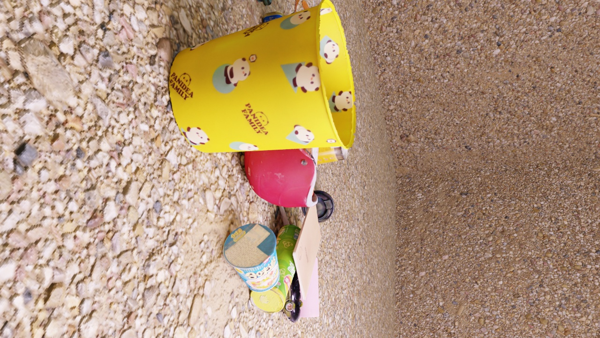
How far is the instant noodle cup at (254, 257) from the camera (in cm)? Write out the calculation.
Edges: (251, 223), (251, 290)
True size across the view ≈ 12.5 cm
Size in the image = 290 - 223 = 67 px
Focal length ≈ 430 px
Distance from the camera = focal length · true size / size in the image = 430 · 12.5 / 67 = 80.2 cm
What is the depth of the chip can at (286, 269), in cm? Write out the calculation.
Edges: (299, 228), (261, 310)
True size across the view ≈ 19.7 cm
Size in the image = √((299 - 261)² + (310 - 228)²) = 90 px
Distance from the camera = focal length · true size / size in the image = 430 · 19.7 / 90 = 94.1 cm
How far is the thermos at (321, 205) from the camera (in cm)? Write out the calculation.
Edges: (322, 190), (305, 214)
True size across the view ≈ 8.6 cm
Size in the image = √((322 - 305)² + (214 - 190)²) = 29 px
Distance from the camera = focal length · true size / size in the image = 430 · 8.6 / 29 = 127.5 cm
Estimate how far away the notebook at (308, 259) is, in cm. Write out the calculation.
Edges: (315, 206), (303, 300)
True size across the view ≈ 22.4 cm
Size in the image = √((315 - 303)² + (300 - 206)²) = 95 px
Distance from the camera = focal length · true size / size in the image = 430 · 22.4 / 95 = 101.4 cm
